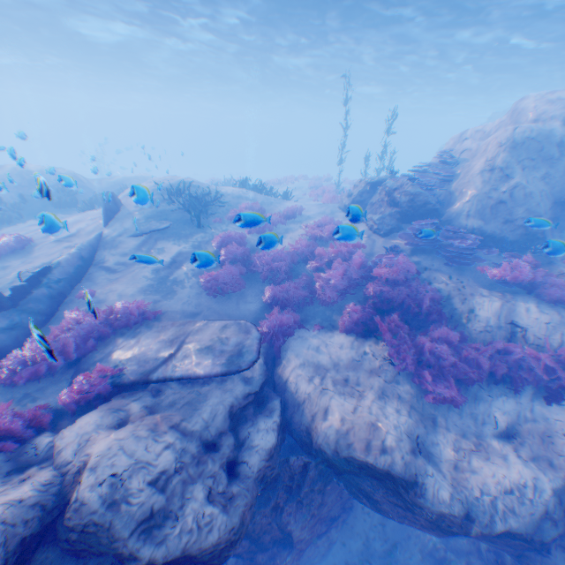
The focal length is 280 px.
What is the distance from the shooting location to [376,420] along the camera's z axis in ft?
21.0

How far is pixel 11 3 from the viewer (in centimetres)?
1861

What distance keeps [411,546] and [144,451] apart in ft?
32.5

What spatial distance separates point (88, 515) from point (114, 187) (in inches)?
832

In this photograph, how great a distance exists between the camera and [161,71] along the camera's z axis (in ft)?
110

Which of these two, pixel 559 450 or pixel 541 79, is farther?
pixel 541 79

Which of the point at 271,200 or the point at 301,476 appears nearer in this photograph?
the point at 301,476

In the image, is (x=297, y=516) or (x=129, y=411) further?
(x=297, y=516)

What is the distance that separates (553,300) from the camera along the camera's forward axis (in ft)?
26.6

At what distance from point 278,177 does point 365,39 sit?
33.6 m

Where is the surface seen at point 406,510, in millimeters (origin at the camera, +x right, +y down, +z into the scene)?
(2657, 4888, 6051)

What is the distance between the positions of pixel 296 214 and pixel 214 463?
1199cm

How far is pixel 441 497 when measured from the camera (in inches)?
209

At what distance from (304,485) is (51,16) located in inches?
1273

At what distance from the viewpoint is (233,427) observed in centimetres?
623

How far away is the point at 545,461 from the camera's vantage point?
611cm

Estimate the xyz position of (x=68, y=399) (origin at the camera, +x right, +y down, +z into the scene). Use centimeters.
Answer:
(-430, 235, 567)

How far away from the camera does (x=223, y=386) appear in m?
6.73

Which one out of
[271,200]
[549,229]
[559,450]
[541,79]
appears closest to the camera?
[559,450]

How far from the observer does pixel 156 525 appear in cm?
425

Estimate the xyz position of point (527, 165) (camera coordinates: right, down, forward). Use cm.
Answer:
(941, -449, 1085)

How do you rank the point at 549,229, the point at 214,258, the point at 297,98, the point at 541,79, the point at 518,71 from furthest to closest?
the point at 297,98
the point at 541,79
the point at 518,71
the point at 549,229
the point at 214,258

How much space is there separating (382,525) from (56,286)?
1337cm
